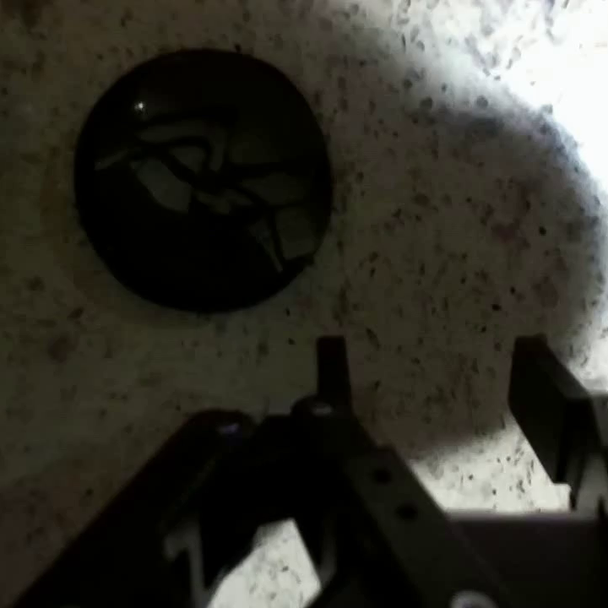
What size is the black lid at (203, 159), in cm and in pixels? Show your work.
Actual span ≈ 7.5 cm
Edge pixels: (203, 50), (203, 312)
Span in pixels = 312 - 50 = 262 px
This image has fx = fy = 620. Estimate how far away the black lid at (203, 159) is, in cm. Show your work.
Distance from the camera = focal length * actual span / span in pixels = 620 * 7.5 / 262 = 17.7 cm
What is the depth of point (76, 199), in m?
0.182
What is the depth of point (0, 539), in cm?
22.3
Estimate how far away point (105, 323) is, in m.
0.202
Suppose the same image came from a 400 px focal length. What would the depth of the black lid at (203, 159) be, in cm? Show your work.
Distance from the camera = focal length * actual span / span in pixels = 400 * 7.5 / 262 = 11.5 cm
